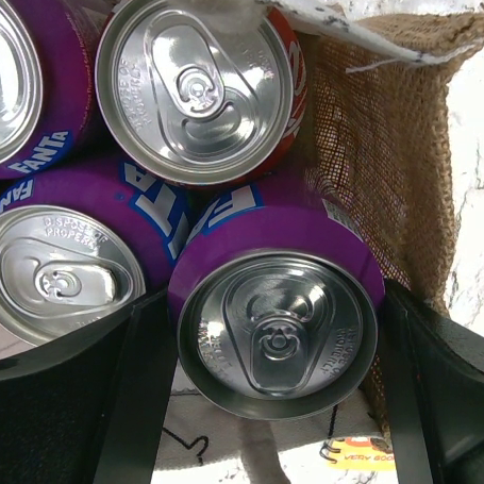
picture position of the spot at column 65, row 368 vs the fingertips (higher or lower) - lower
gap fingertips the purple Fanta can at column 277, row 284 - 39mm
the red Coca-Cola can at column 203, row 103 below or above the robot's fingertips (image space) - above
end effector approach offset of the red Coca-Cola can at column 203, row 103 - 20mm
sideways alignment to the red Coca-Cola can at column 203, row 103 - 19mm to the left
